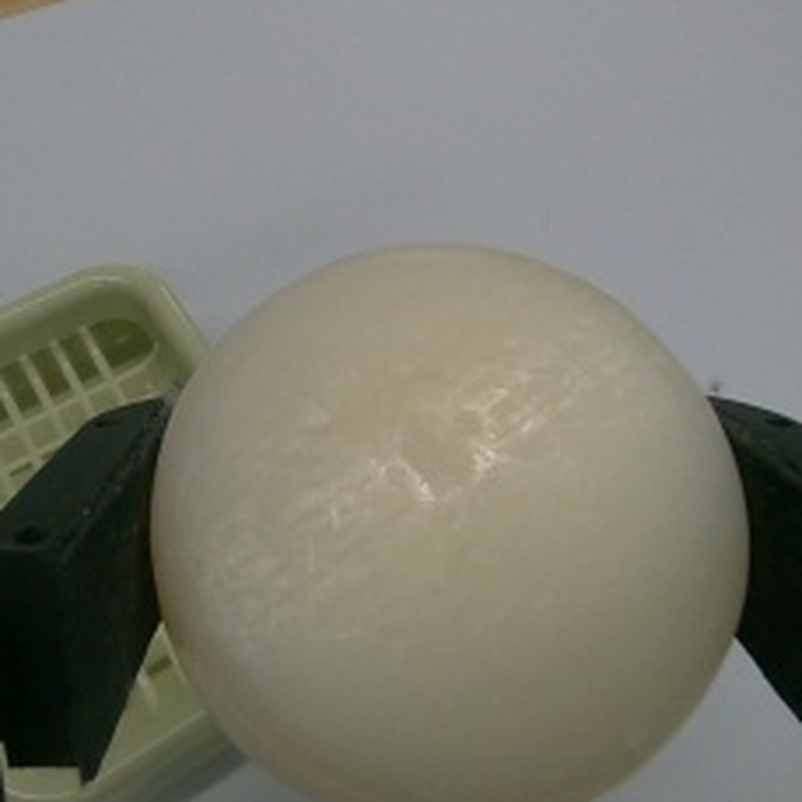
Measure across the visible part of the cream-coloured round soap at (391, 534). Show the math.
True size ≈ 6.1 cm
Edge pixels: (155, 534), (744, 534)
Size in the image = 744 − 155 = 589 px
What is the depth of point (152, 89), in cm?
29.1
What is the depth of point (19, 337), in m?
0.200
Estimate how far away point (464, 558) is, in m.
0.070
